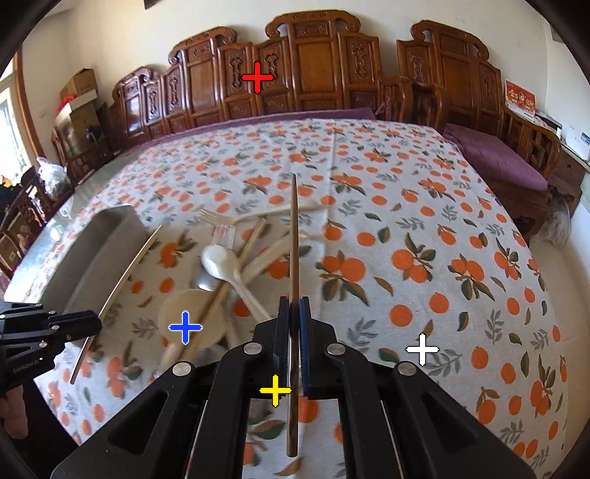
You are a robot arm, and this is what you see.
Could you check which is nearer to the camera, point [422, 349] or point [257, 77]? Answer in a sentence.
The nearer one is point [422, 349].
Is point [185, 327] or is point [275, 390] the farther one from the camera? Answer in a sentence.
Point [185, 327] is the more distant one.
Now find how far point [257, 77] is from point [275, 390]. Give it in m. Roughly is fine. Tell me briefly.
Roughly 1.41 meters.
